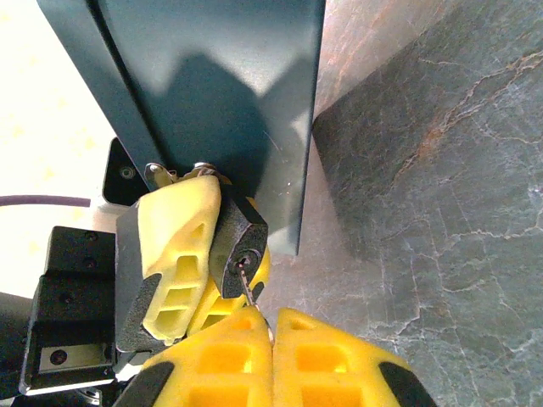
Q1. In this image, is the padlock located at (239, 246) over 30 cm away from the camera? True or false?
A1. False

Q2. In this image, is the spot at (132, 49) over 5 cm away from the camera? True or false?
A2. True

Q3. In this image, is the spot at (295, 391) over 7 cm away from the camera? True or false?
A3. False

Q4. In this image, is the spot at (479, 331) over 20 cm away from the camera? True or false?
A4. False

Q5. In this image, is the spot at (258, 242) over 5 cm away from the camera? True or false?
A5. True

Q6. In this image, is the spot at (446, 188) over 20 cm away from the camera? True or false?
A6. False

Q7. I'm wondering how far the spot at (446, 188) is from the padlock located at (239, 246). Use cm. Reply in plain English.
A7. Estimated: 8.7 cm.

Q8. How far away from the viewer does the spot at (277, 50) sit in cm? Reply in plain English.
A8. Its depth is about 8.4 cm.

